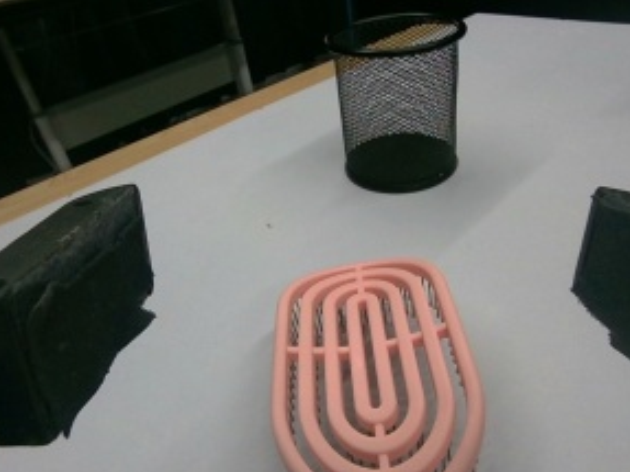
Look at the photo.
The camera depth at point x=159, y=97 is 177.9 cm.
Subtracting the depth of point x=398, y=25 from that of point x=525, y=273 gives -8.4 cm.
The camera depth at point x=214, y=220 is 33.8 cm.
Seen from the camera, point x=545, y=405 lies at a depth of 18.8 cm.
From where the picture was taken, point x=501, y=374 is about 20.3 cm away.
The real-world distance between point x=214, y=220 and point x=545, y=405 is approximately 23.5 cm.
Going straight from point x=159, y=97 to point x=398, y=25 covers 162.2 cm.
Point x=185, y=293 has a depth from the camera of 27.8 cm.
